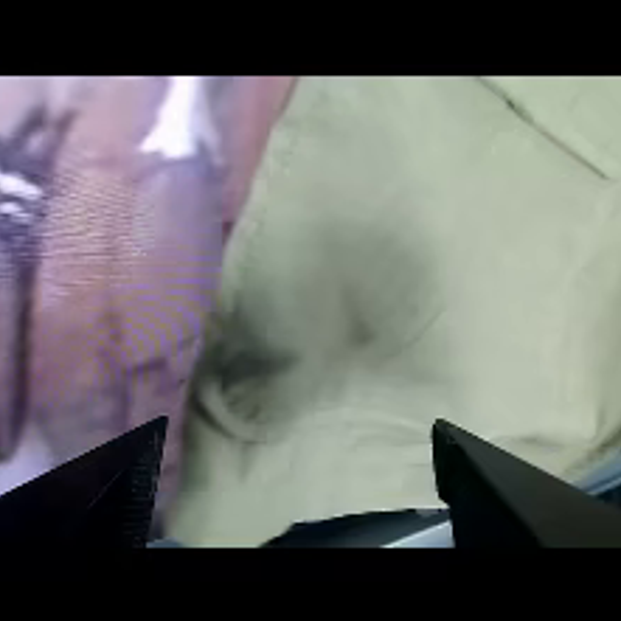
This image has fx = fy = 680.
Length of the straight line joining point (125, 153) and point (164, 192) (cm)? -> Looks like 1.4cm.
Range to point (164, 192) (cm)? -> It's roughly 15.2cm from the lens.
Depth estimate for point (125, 153), please. (in cm) -> It's about 14.2cm away.
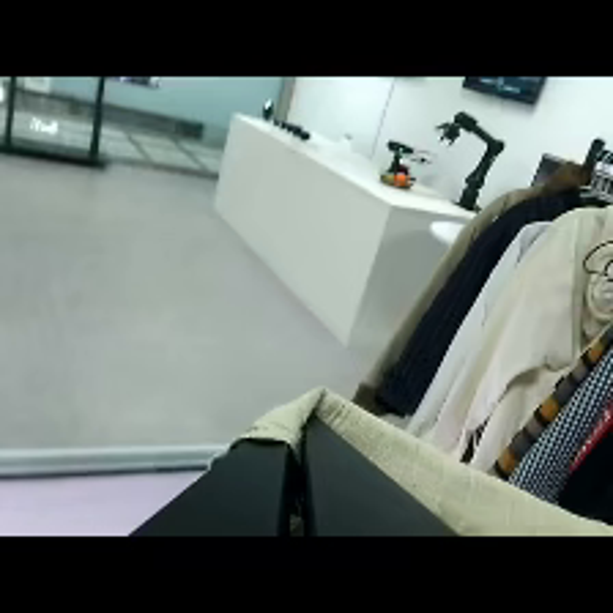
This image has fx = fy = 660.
Length of the straight line joining point (535, 431) and point (515, 220) (cm)? -> Looks like 43.3cm.
Range to point (515, 220) (cm)? -> It's roughly 130.7cm from the lens.
Depth estimate for point (537, 220), please. (in cm) -> It's about 128.3cm away.
